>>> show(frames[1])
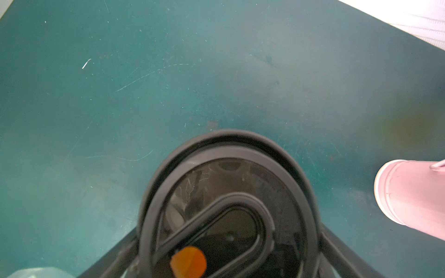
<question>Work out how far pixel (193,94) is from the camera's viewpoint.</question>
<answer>25.9 cm</answer>
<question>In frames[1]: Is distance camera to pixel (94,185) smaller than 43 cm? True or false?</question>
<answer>True</answer>
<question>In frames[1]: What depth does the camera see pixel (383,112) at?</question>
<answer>25.9 cm</answer>
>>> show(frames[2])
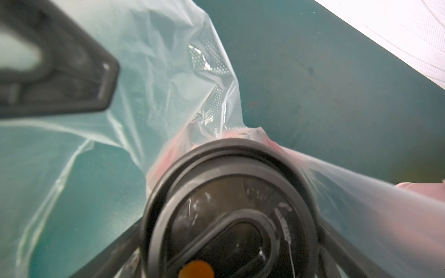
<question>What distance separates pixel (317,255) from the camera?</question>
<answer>7.8 cm</answer>
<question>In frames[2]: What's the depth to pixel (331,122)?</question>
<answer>29.7 cm</answer>
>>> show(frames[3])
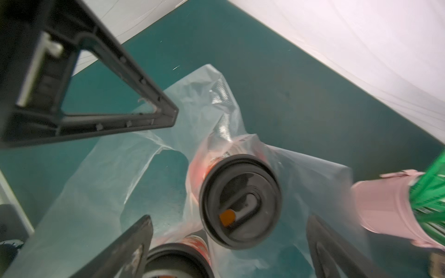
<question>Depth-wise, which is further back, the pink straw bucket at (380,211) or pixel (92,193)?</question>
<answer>Pixel (92,193)</answer>
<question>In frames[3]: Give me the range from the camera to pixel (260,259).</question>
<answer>29.1 cm</answer>
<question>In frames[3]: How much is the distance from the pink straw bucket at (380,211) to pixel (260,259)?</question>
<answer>22.3 cm</answer>
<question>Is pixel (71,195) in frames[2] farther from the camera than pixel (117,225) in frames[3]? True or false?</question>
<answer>False</answer>
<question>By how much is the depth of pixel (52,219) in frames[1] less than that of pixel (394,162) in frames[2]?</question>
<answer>4.6 cm</answer>
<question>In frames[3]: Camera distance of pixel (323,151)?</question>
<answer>36.8 cm</answer>
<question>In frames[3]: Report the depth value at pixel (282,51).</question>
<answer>46.6 cm</answer>
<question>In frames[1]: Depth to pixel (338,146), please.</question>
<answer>25.2 cm</answer>
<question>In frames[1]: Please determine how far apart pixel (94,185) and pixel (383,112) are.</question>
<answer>47.9 cm</answer>
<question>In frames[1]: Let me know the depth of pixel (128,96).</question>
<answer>25.7 cm</answer>
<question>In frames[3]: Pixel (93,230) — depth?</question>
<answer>29.5 cm</answer>
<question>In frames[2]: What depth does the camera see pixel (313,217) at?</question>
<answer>8.3 cm</answer>
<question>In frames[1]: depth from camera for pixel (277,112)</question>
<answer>25.7 cm</answer>
